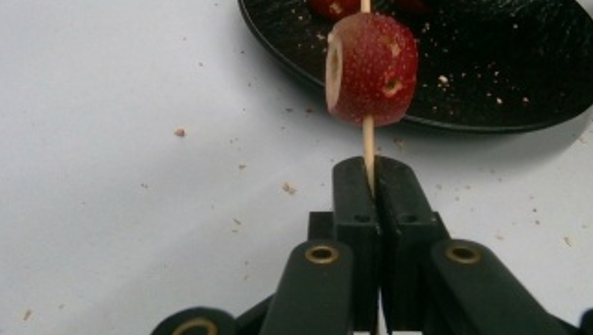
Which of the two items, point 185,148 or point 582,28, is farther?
point 582,28

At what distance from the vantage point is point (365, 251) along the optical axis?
7.6 centimetres

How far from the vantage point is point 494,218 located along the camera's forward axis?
0.160 meters

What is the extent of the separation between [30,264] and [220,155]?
0.075 meters

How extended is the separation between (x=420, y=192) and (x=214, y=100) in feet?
0.429

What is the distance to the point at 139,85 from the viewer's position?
7.67 inches

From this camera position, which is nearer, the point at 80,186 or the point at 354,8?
the point at 80,186

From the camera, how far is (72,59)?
0.664 feet

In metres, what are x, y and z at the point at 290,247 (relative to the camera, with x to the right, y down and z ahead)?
(-0.002, 0.029, 0.147)

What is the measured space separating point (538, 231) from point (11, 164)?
0.694ft

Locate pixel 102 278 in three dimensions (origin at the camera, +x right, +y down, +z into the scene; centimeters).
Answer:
(-6.4, 3.7, 13.7)

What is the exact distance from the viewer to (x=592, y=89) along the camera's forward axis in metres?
0.186

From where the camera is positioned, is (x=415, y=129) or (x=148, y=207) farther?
(x=415, y=129)

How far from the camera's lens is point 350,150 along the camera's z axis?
17.8 centimetres

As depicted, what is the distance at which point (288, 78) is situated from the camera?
0.206 m

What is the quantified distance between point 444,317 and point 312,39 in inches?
6.57

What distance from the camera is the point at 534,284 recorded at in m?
0.143

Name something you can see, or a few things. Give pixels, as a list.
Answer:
- thin wooden skewer (365, 135)
